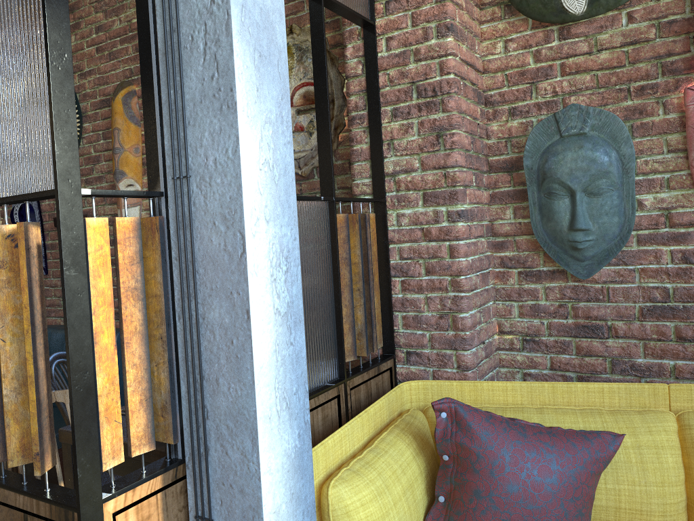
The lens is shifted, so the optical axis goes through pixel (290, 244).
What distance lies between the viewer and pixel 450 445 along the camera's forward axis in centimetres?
171

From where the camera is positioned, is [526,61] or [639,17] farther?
[526,61]

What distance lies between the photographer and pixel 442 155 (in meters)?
2.14

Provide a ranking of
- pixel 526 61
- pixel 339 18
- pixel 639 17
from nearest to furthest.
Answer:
pixel 639 17
pixel 526 61
pixel 339 18

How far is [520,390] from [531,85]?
1154 millimetres

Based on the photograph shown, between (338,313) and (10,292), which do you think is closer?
(10,292)

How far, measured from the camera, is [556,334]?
2.29 metres

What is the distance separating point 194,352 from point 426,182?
1223 millimetres

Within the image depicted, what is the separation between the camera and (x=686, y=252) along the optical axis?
2.05 meters

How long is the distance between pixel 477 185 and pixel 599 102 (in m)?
0.51

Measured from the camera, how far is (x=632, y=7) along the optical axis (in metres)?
2.11

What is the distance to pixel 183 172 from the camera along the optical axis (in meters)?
1.28

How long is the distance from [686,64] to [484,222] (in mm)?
850

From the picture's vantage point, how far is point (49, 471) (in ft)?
10.4

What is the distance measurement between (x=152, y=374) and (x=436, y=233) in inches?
48.3

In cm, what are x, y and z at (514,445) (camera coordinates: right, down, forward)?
(62, 55, 165)

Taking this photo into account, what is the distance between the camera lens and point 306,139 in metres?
2.81

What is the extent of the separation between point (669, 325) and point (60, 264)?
2025mm

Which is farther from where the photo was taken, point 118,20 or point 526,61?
point 118,20

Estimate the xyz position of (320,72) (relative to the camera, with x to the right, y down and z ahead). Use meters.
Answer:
(0.10, -0.56, 1.94)

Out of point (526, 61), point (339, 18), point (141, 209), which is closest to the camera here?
point (526, 61)

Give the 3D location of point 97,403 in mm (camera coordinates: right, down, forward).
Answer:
(-378, 310, 1171)

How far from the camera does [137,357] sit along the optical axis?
1.26 metres
